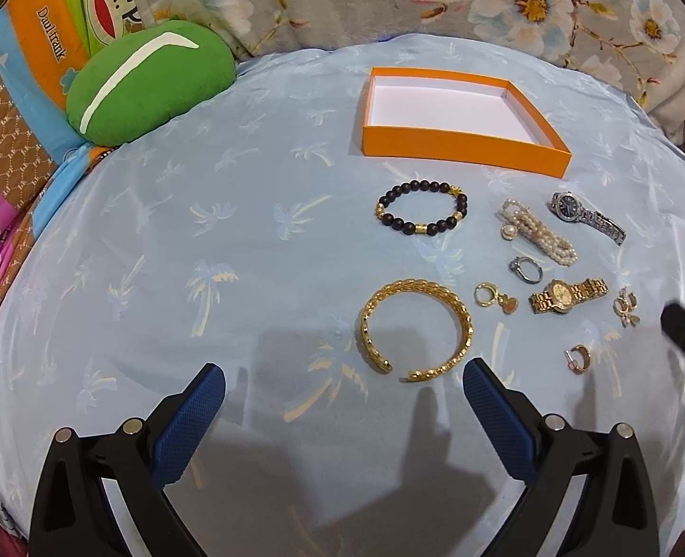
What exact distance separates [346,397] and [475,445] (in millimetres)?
70

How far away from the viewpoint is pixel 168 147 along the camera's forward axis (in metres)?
0.325

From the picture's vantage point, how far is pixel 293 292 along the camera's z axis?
0.174m

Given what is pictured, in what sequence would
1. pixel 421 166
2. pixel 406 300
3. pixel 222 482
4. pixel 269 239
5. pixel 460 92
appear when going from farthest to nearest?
pixel 460 92 → pixel 421 166 → pixel 269 239 → pixel 406 300 → pixel 222 482

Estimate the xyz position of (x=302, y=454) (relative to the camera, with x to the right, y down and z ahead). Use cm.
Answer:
(-1.9, 8.4, 12.1)

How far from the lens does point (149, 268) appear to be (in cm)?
19.8

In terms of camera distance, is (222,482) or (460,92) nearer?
(222,482)

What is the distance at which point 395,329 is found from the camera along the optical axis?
0.508ft

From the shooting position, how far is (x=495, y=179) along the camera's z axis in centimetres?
22.2

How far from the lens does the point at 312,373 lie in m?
0.145

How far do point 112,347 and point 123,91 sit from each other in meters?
0.474

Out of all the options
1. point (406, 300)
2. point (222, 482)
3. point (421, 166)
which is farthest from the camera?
point (421, 166)

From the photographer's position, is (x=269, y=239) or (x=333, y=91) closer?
(x=269, y=239)

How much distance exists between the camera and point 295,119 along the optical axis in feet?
1.050

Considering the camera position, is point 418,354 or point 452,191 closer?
point 418,354

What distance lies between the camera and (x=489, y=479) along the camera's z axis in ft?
0.335

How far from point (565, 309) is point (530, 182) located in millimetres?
136

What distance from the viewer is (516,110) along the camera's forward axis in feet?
0.987

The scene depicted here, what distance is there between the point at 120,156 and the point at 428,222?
483 millimetres

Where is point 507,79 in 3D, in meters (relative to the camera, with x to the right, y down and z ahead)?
(0.272, -0.326, 0.337)

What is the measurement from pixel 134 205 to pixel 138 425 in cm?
28.4

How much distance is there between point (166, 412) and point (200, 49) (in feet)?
2.046

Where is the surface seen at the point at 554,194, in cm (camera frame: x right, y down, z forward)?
(18.0, -7.1, 19.2)
